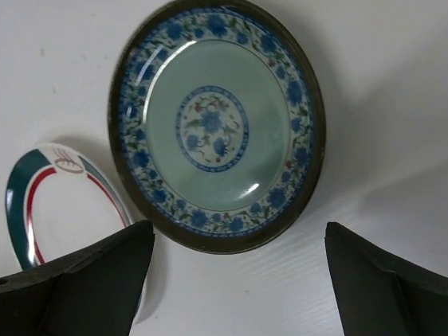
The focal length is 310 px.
**the depth at the teal-green patterned round plate at x=218, y=123?**
Maybe 0.193 meters.

**What's the left-right separation from the fingertips to the teal-green patterned round plate at x=218, y=123?**
From here, 0.014 meters left.

